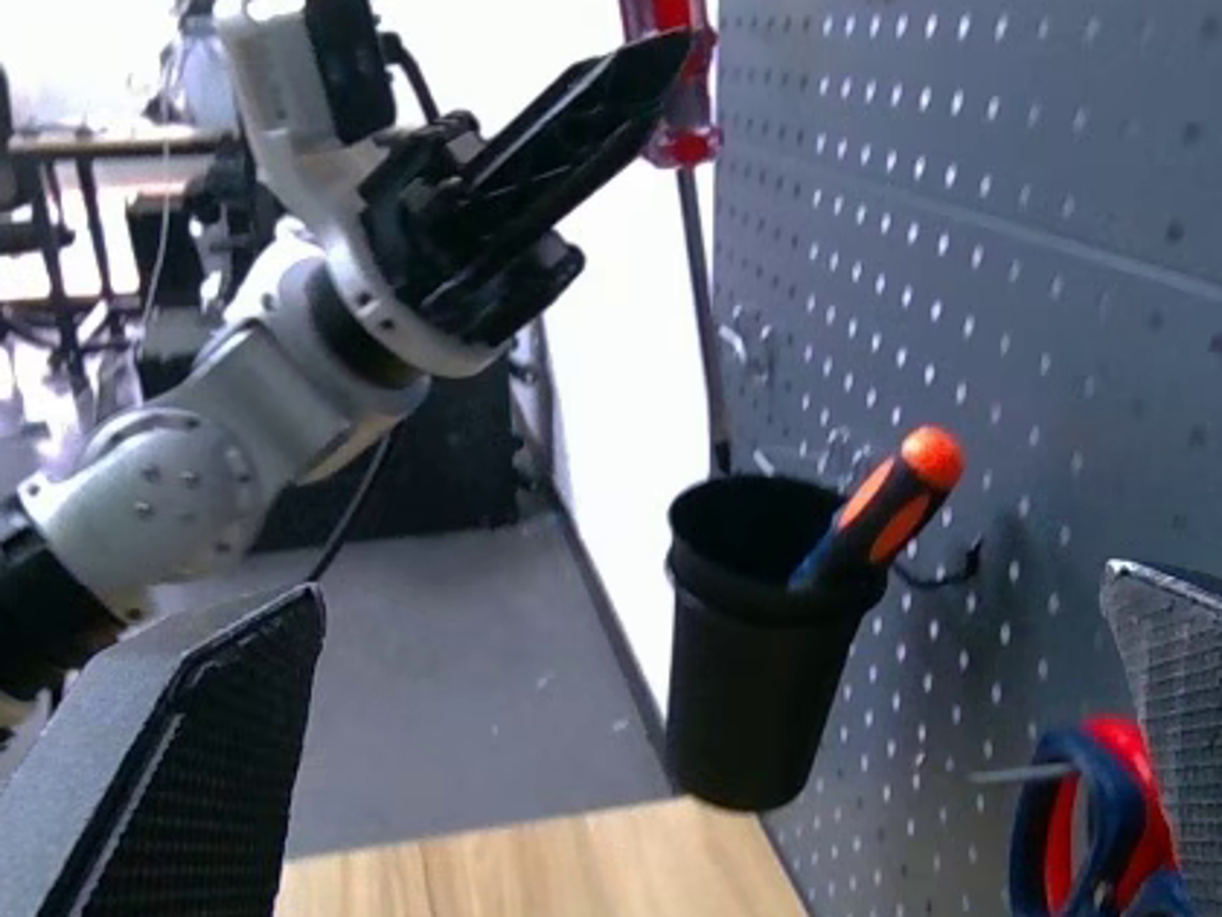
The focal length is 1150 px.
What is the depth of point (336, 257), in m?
0.341
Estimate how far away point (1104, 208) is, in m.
0.313
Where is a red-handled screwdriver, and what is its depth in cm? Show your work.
Location: (915, 478)
Opposite edges: (821, 583), (952, 440)
Apparent size = √((952 − 821)² + (583 − 440)²) = 194 px
Actual size ≈ 6.7 cm
Depth = focal length × actual size / apparent size = 1150 × 6.7 / 194 = 39.7 cm
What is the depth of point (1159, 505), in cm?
30.3
